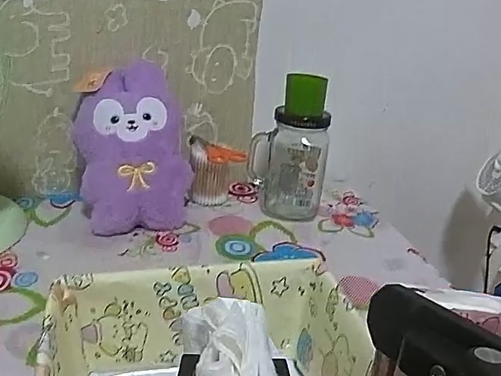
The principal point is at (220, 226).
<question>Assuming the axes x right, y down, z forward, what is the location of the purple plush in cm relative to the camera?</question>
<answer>-11.9, -14.6, 54.1</answer>
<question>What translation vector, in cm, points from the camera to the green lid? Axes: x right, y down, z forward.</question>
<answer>9.4, -19.3, 53.7</answer>
